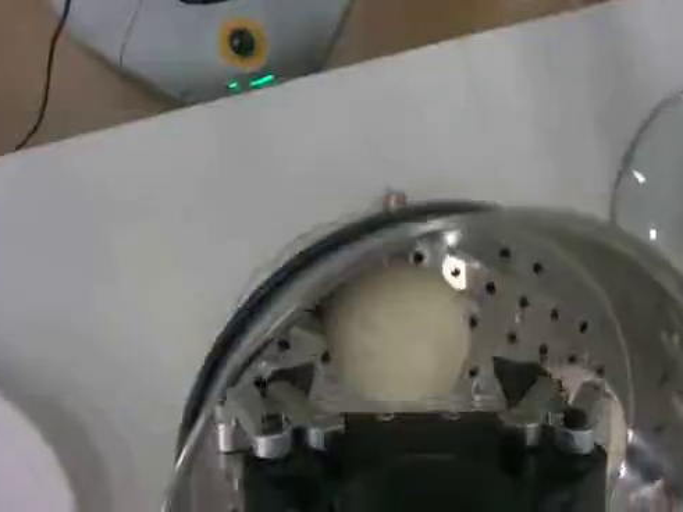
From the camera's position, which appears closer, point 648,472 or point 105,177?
point 648,472

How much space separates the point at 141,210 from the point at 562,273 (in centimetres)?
30.8

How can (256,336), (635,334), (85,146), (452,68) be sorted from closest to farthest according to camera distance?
(256,336)
(635,334)
(85,146)
(452,68)

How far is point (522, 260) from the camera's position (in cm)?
26.1

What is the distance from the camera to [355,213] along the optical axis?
39.6cm

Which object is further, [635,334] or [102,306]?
[102,306]

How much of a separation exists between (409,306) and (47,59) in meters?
1.118

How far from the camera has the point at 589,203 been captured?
0.438 meters

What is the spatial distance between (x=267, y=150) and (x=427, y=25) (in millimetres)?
796

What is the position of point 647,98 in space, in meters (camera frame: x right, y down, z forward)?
(0.317, -0.164, 0.440)

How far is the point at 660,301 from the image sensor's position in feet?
0.740

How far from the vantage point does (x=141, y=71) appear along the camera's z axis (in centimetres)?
84.4

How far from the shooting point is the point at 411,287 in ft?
0.713

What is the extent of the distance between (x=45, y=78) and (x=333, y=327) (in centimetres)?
107.8

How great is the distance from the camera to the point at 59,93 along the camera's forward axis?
1.012 m

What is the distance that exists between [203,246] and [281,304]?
0.183 meters

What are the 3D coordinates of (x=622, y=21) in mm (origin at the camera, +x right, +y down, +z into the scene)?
(281, -234, 427)

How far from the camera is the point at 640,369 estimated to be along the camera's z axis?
10.75 inches

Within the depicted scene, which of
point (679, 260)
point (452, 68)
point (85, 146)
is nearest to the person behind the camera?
point (85, 146)

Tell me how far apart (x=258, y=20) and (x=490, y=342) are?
779 millimetres

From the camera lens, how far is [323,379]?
0.245 meters

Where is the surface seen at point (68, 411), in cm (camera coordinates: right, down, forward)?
(-21.0, 12.0, 36.8)

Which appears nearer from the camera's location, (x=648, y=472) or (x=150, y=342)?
(x=648, y=472)
